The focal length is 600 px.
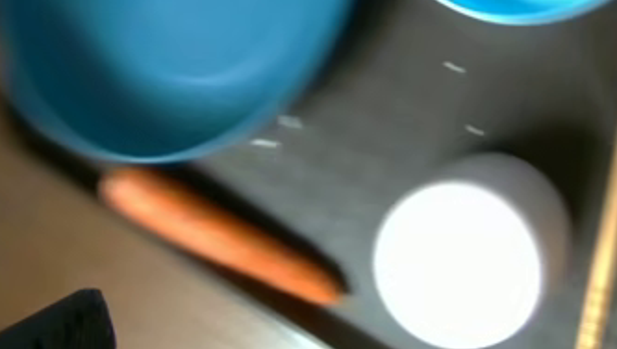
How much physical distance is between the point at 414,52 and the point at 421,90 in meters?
0.019

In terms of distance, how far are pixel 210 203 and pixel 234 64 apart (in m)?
0.073

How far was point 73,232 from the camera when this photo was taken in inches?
14.52

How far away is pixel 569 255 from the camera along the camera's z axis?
0.851ft

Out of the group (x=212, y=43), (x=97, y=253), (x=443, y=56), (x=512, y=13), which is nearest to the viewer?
(x=512, y=13)

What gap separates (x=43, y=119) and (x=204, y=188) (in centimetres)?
8.4

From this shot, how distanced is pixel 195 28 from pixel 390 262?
18.6 centimetres

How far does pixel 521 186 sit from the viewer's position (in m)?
0.250

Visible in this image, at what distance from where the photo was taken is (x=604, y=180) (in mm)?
254

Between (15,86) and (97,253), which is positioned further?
(97,253)

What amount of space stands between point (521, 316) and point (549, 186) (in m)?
0.090

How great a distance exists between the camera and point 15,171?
1.262ft

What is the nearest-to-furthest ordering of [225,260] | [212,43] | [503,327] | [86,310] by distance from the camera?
[86,310] → [503,327] → [225,260] → [212,43]

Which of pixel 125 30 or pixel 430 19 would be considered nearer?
pixel 430 19

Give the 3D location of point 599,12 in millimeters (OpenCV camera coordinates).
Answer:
(132, -73, 252)

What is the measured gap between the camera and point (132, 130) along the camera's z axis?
1.048 feet

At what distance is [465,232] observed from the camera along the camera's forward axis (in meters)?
0.198

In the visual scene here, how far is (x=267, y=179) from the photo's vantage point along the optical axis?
318 mm

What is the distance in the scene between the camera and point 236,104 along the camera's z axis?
0.316 metres

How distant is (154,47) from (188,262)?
119mm

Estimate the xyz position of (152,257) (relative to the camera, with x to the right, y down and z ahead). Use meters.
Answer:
(-0.083, 0.044, 0.349)

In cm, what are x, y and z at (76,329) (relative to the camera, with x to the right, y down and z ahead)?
(-3.2, 2.2, 9.3)

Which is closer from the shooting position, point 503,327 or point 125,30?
point 503,327
